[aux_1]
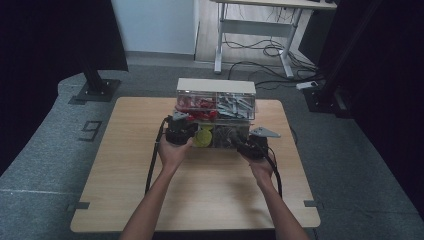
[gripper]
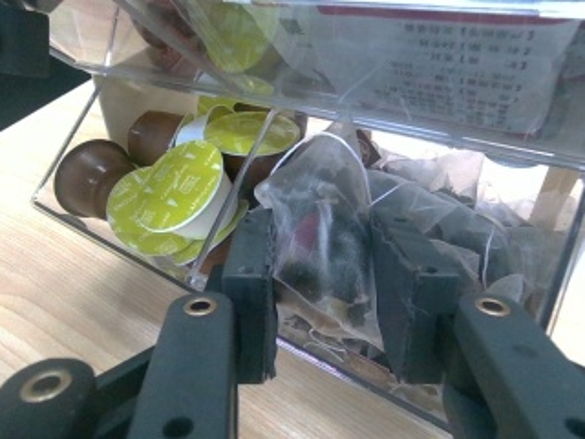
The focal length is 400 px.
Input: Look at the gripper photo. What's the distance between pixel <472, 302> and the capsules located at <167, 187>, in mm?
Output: 162 mm
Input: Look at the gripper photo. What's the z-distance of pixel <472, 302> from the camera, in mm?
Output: 71 mm
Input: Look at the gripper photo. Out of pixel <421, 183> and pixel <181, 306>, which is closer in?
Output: Pixel <181, 306>
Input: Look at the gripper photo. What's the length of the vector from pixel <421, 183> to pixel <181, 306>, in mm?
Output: 151 mm
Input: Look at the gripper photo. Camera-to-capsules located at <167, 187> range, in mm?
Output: 199 mm
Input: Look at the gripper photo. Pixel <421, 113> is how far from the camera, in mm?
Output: 127 mm
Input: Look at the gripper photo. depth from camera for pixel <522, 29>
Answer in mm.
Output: 84 mm
